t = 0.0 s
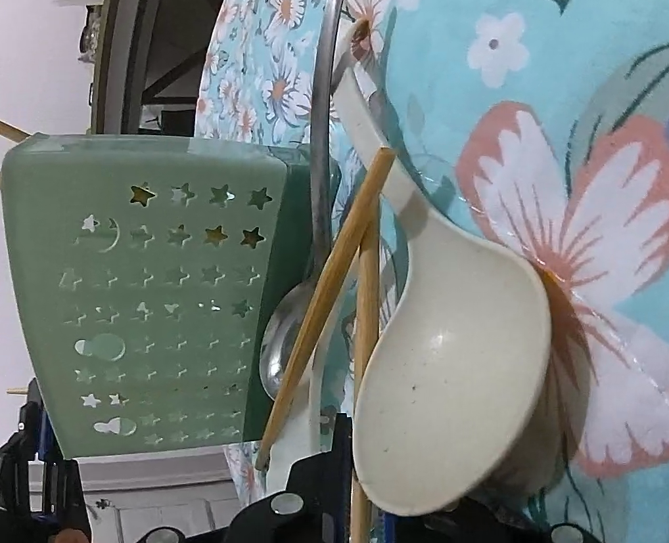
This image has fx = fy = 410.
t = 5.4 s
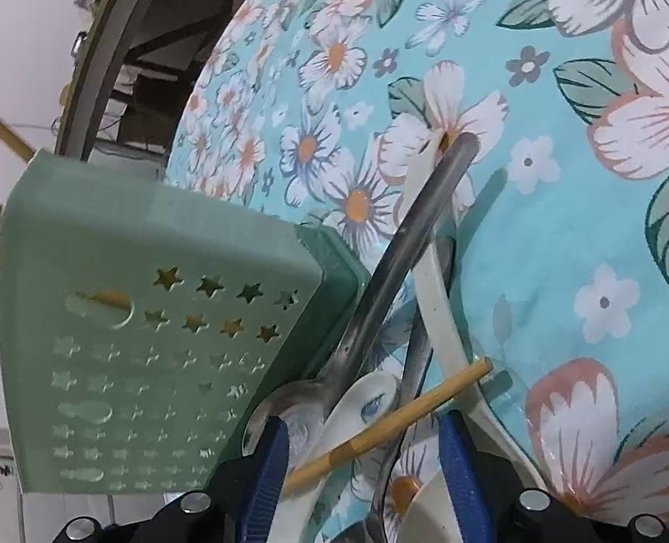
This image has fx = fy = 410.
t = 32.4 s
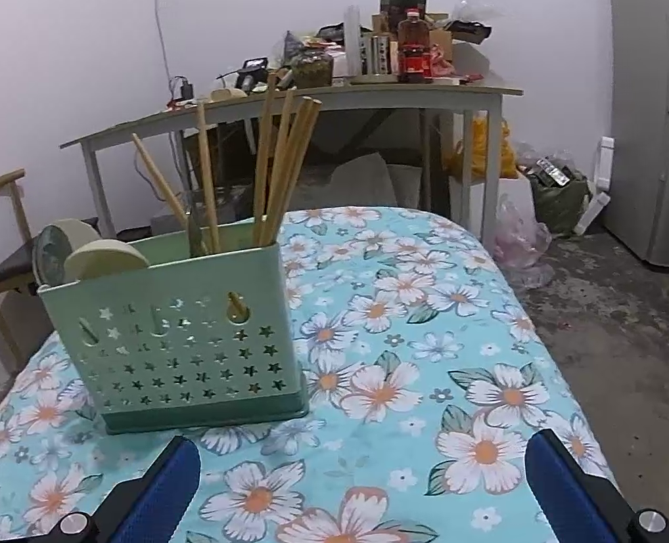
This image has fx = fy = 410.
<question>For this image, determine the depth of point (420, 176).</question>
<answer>1457 mm</answer>
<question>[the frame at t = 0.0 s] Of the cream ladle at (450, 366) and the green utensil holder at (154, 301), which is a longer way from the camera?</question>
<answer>the green utensil holder</answer>
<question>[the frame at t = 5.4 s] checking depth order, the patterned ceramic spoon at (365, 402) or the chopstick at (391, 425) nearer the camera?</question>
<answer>the chopstick</answer>
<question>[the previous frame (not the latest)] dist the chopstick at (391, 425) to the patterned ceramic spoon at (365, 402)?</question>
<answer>33 mm</answer>
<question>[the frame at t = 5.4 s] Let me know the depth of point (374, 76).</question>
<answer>189 mm</answer>
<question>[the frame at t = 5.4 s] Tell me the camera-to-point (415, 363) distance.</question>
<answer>137 mm</answer>
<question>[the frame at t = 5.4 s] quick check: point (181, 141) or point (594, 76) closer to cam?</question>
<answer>point (594, 76)</answer>
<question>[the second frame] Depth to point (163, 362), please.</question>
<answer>153 mm</answer>
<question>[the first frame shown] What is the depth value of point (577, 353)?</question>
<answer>64 mm</answer>
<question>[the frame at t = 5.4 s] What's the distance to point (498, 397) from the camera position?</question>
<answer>104 mm</answer>
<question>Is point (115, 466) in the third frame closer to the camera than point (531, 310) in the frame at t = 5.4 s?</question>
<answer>no</answer>
